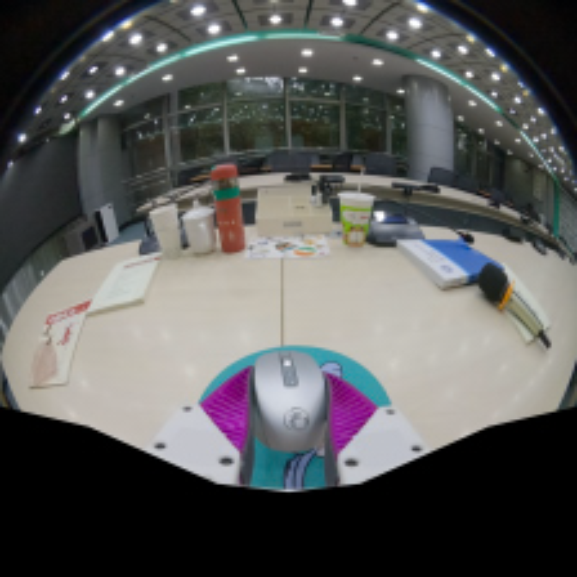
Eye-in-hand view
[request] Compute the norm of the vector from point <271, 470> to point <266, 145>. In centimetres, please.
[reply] approximately 541.8 centimetres
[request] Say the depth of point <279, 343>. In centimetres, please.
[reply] approximately 30.6 centimetres
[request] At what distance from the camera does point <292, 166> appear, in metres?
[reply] approximately 2.682 metres
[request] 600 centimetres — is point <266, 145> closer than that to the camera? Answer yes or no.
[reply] yes
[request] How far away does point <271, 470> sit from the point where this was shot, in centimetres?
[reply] approximately 16.1 centimetres
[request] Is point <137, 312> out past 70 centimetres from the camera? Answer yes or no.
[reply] no
